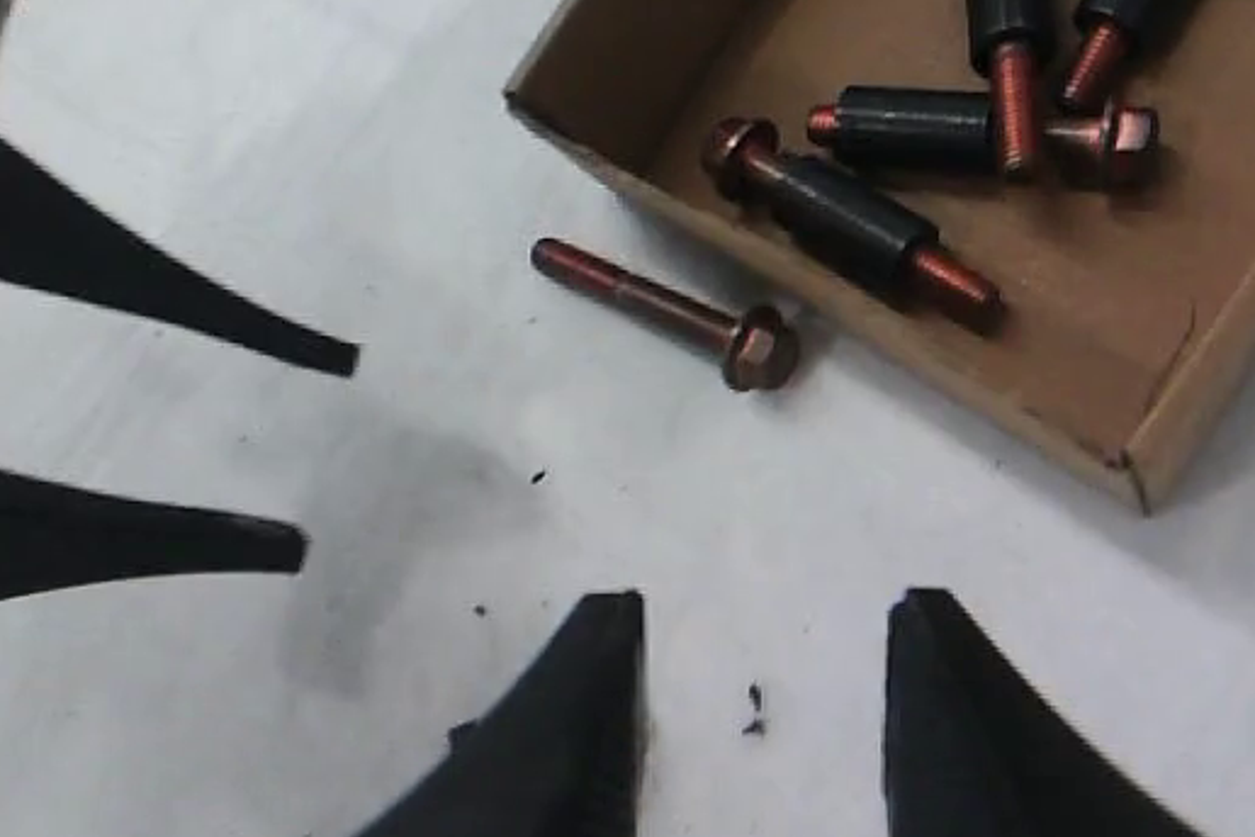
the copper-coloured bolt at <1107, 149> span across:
0.8 inches.
